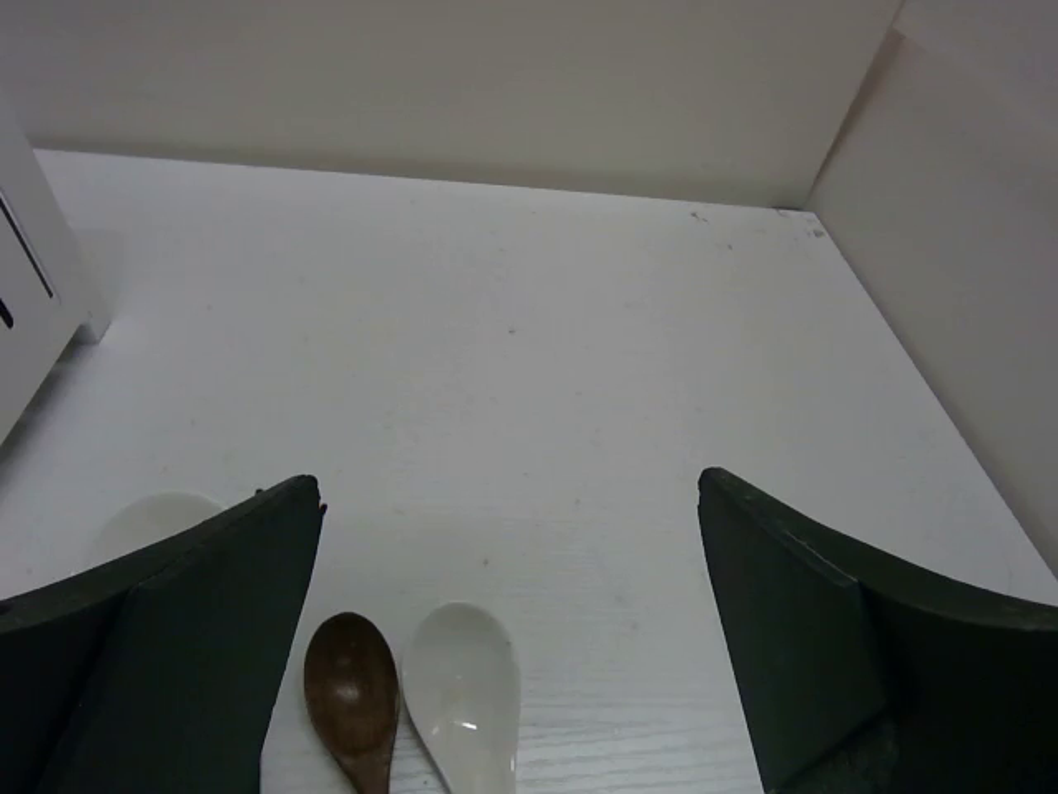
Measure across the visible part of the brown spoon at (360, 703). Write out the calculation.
Physical span ≈ 3.2 cm
Edges: (308, 703), (399, 703)
Span in pixels = 399 − 308 = 91 px
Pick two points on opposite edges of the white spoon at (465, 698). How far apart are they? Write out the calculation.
Physical span ≈ 4.3 cm
Edges: (405, 698), (519, 698)
Span in pixels = 519 − 405 = 114 px
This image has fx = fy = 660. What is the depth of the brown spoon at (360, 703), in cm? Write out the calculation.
Depth = focal length × physical span / span in pixels = 660 × 3.2 / 91 = 23.2 cm
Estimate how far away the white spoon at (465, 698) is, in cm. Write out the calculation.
Depth = focal length × physical span / span in pixels = 660 × 4.3 / 114 = 24.9 cm
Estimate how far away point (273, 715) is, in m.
0.233
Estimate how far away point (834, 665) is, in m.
0.083
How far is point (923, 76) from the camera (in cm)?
43.3
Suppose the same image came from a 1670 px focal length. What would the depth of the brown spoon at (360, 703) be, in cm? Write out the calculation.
Depth = focal length × physical span / span in pixels = 1670 × 3.2 / 91 = 58.7 cm
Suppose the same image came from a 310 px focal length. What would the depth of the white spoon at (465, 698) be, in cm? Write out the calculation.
Depth = focal length × physical span / span in pixels = 310 × 4.3 / 114 = 11.7 cm
